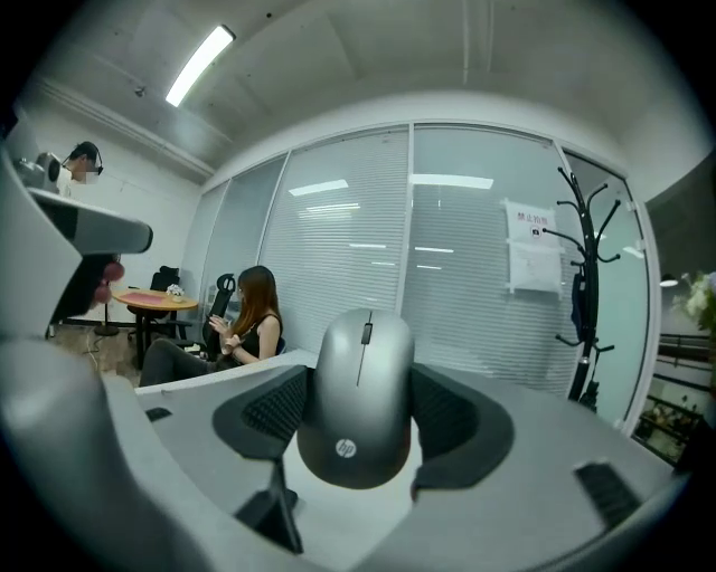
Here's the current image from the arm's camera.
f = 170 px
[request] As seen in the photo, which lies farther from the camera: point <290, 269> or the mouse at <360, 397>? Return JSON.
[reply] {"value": "point <290, 269>"}
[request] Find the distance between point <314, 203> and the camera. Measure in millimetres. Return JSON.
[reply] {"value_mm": 1046}
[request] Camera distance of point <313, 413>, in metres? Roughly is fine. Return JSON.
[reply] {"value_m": 0.08}
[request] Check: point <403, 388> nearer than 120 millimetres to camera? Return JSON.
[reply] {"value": true}
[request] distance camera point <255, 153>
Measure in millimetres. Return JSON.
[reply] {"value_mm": 1450}
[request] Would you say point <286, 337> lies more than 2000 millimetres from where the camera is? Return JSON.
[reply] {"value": false}
